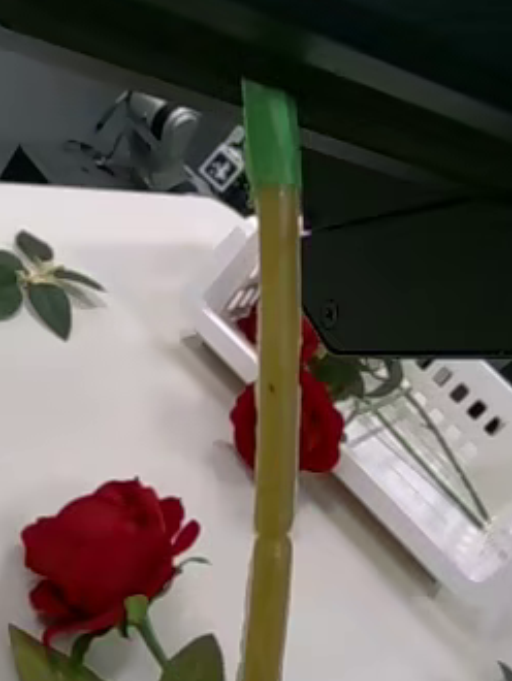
How far do you reckon the spot at x=71, y=246 is from the spot at x=93, y=170?
(1) 877 mm
(2) 1887 mm
2
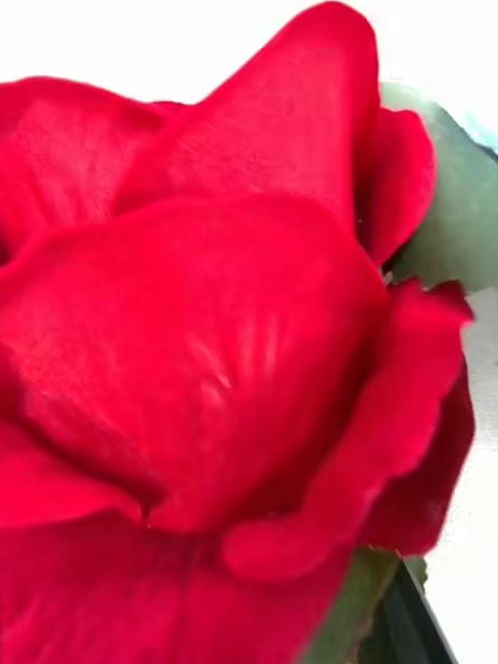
How far do you reckon the spot at x=144, y=50 is from the spot at x=256, y=11?
29 mm.
